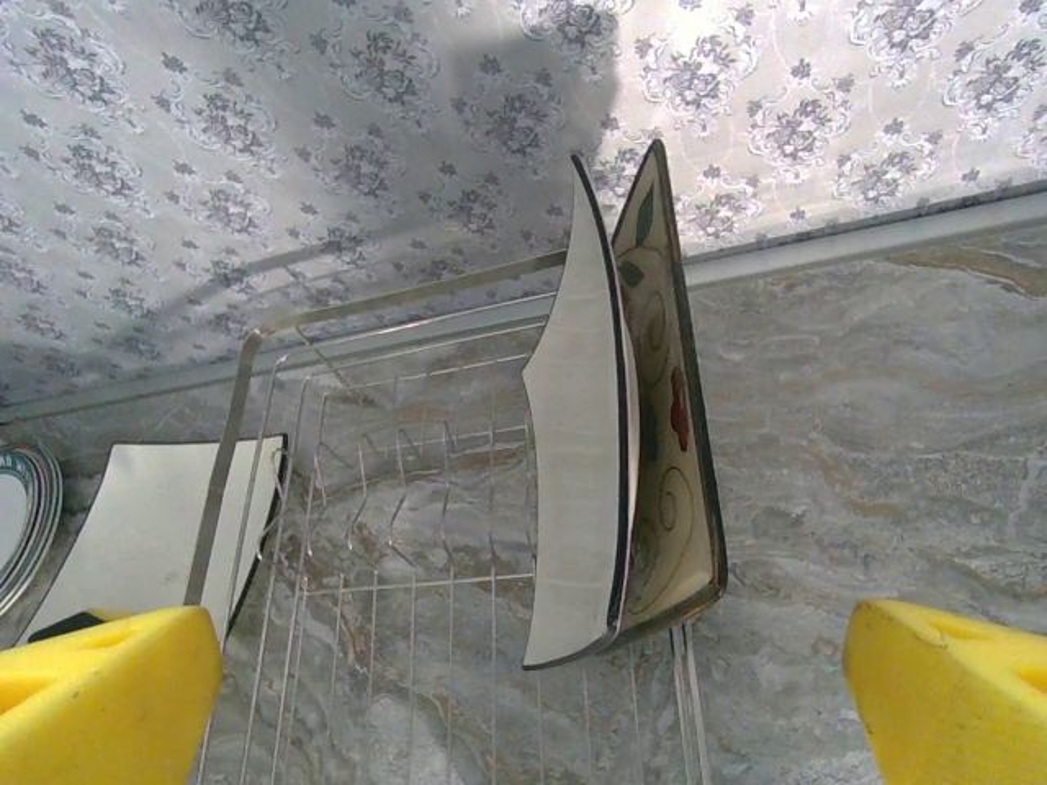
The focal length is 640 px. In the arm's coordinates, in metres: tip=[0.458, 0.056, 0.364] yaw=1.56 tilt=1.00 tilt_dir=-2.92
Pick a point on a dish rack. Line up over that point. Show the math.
Dish rack: at (377, 641)
Spot straight below the gripper: (728, 719)
Error right in the image ≈ -0.243 m
Error up in the image ≈ 0.057 m
Image right, in the arm's axes = (cos(yaw), sin(yaw)) = (cos(1.56), sin(1.56)) = (0.011, 1.000)
Image up, in the arm's axes = (-sin(yaw), cos(yaw)) = (-1.000, 0.011)
Move = error right × image right + error up × image up = -0.243 × (0.011, 1.000) + 0.057 × (-1.000, 0.011) = (-0.060, -0.242) m
Target = tip + move = (0.458, 0.056) + (-0.060, -0.242) = (0.398, -0.186) m
Distance to move = √((-0.060)² + (-0.242)²) = 0.249 m
Lined up before moving (within 0.02 m)? 0.249 ≥ 0.02, so no
